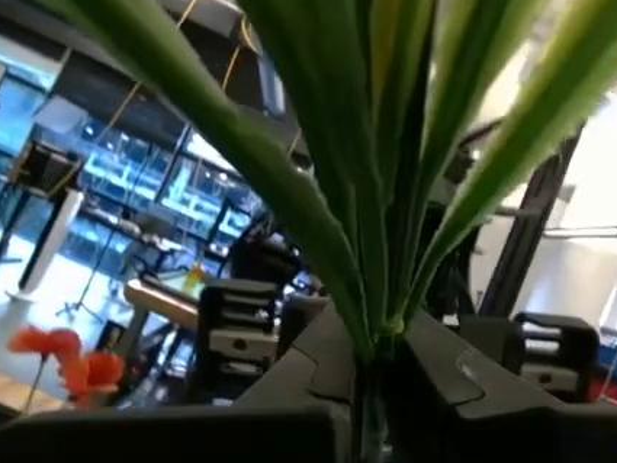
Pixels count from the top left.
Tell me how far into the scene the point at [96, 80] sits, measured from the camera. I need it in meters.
Approximately 4.23 meters.
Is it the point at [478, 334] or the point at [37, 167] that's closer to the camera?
The point at [478, 334].
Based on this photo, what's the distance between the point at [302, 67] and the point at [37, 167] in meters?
Approximately 4.53 meters.
